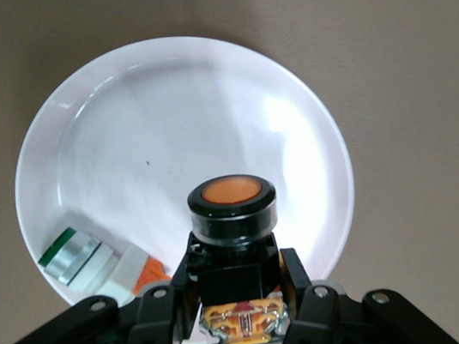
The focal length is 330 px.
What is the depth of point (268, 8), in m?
0.182
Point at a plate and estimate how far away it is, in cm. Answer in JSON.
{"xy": [166, 115], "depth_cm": 18.5}
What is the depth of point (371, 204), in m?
0.217
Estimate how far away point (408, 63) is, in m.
0.197
